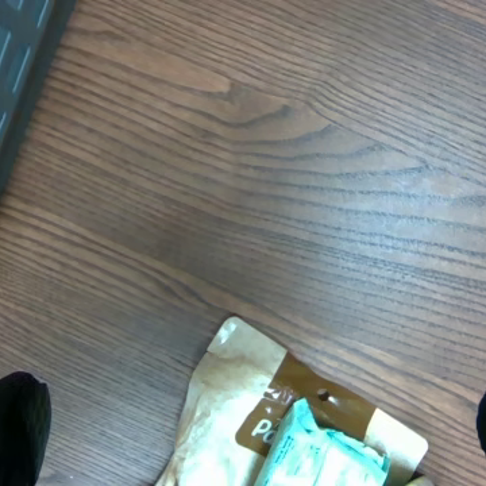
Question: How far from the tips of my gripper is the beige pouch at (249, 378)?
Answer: 17.9 centimeters

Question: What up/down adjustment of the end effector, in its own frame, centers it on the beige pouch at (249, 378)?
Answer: down: 11.9 centimeters

